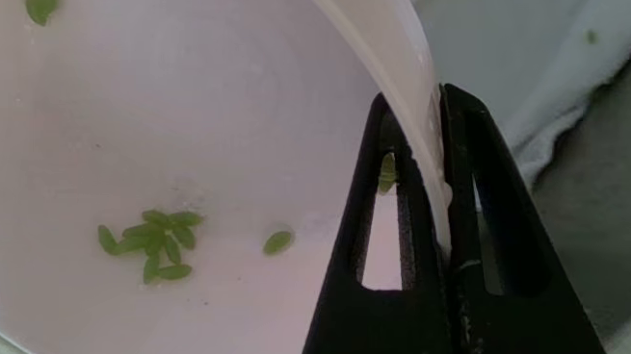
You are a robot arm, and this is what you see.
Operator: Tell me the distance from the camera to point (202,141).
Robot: about 200 millimeters
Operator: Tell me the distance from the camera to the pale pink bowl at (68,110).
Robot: about 195 millimeters
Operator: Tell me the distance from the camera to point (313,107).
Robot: about 178 millimeters
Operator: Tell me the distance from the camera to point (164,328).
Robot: about 200 millimeters
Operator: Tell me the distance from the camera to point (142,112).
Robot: about 198 millimeters
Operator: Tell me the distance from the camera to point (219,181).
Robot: about 205 millimeters
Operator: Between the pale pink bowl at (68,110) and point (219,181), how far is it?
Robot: about 50 millimeters
